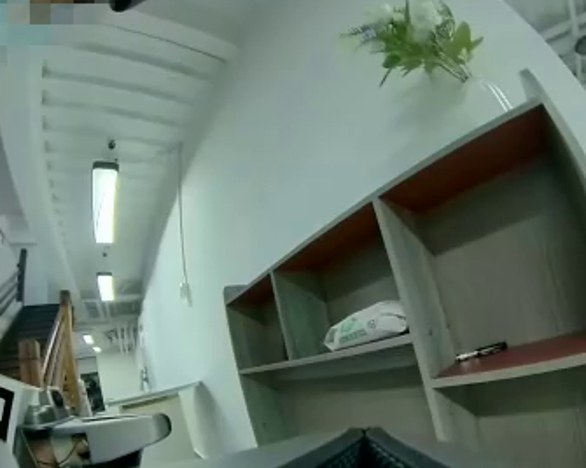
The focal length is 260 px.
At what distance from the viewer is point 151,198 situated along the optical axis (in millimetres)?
2850

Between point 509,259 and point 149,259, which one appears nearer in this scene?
point 509,259

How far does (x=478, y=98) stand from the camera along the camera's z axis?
38.2 centimetres

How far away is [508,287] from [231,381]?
1.208 m

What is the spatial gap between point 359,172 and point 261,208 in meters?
0.453

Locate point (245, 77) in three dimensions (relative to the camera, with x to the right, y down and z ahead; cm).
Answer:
(-25.7, -77.1, 131.1)

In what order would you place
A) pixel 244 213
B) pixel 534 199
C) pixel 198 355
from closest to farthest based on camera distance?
pixel 534 199 → pixel 244 213 → pixel 198 355

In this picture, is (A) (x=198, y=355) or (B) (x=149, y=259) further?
(B) (x=149, y=259)

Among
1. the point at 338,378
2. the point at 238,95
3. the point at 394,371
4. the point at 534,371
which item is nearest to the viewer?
the point at 534,371

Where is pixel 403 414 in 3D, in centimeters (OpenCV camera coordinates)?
(20.4, 35.6, 40.7)

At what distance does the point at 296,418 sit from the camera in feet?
2.258

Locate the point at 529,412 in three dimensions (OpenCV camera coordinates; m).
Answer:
(0.340, 0.256, 0.225)

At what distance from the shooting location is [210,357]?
1.367m

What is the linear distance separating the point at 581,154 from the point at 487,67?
30.9cm

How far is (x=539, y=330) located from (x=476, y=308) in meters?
0.104

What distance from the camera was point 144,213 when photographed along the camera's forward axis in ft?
9.984

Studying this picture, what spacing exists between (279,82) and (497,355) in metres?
1.095

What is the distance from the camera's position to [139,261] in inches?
154.16

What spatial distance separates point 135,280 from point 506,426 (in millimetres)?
5120

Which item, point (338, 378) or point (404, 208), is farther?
point (338, 378)

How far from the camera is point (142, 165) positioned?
2.428 metres

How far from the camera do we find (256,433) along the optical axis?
64.8 cm

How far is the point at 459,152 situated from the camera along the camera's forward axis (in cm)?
29.3
